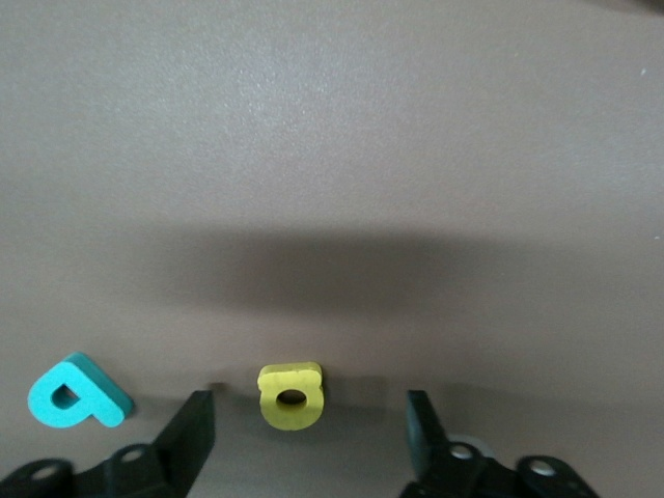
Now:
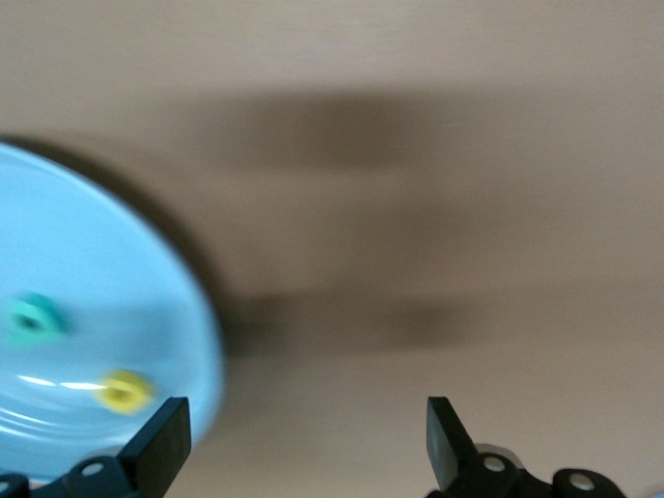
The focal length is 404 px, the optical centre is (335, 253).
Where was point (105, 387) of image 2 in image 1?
out of view
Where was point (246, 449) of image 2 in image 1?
out of view
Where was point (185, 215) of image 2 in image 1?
out of view
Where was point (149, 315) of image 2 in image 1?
out of view
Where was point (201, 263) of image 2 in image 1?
out of view
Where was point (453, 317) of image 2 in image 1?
out of view
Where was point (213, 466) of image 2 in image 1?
out of view
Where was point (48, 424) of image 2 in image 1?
out of view
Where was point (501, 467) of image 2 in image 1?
on the gripper
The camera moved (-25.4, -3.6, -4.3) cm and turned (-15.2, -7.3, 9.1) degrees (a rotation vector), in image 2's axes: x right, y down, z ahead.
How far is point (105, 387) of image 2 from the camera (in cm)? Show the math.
In image 1: out of view, so can't triangulate
Depth by eye ~ 22.1 cm
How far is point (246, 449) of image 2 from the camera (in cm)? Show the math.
In image 1: out of view, so can't triangulate
Depth by eye ~ 25.2 cm
